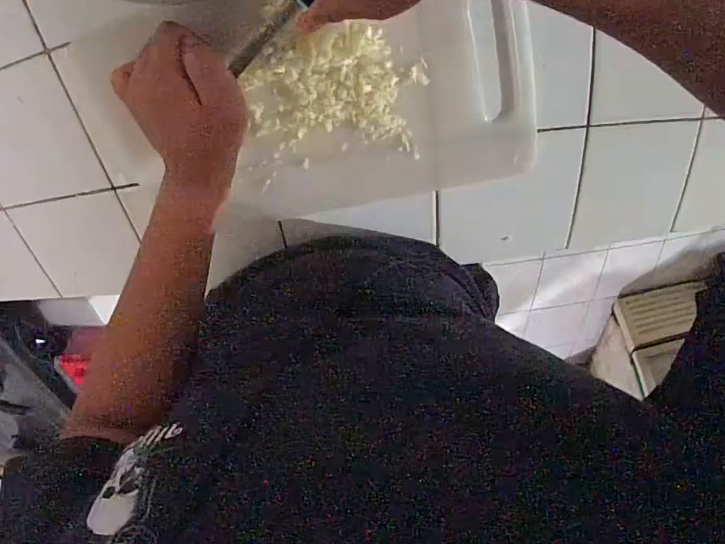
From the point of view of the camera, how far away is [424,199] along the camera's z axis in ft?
1.528

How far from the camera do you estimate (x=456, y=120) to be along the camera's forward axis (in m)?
0.405

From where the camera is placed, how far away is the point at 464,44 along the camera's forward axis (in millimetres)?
355

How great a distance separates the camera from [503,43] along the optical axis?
356mm

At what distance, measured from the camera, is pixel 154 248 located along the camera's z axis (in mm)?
346

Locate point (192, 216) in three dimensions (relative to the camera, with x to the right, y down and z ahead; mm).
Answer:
(-126, -42, 348)

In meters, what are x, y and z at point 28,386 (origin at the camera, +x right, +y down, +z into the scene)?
(-0.632, 0.244, 0.771)

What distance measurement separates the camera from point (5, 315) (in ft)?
2.431

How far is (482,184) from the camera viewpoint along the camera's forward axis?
0.455 meters

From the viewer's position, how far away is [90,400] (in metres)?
0.338

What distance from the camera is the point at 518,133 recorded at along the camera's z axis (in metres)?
0.413
